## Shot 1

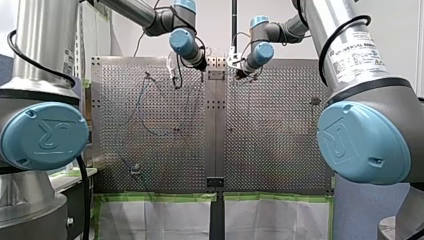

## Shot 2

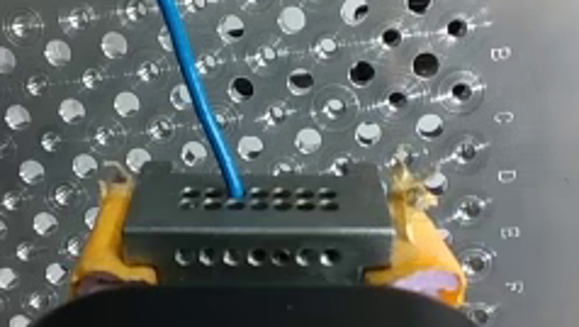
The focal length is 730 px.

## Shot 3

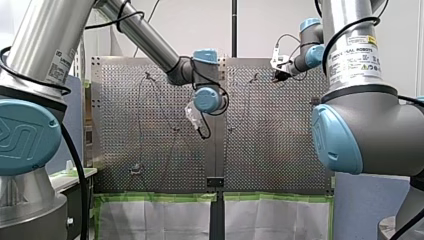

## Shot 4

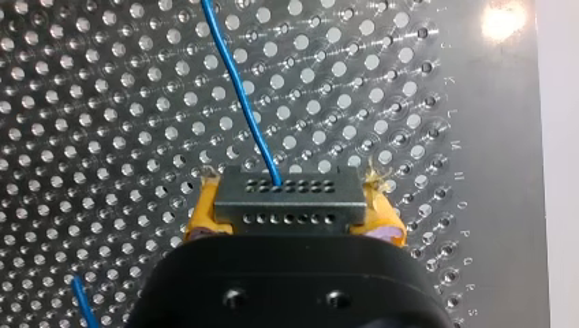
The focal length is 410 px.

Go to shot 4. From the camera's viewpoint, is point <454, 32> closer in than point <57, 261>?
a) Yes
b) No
a) Yes
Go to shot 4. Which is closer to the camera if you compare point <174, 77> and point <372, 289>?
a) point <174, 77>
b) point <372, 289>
b) point <372, 289>
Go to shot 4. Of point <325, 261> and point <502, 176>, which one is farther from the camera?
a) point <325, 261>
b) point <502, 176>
b) point <502, 176>
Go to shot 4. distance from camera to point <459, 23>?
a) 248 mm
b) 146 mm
a) 248 mm
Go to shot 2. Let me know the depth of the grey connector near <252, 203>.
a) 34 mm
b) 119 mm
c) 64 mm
b) 119 mm
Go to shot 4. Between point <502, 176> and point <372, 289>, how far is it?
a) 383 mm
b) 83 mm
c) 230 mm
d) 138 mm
c) 230 mm
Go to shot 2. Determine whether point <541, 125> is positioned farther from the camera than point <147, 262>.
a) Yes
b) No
a) Yes
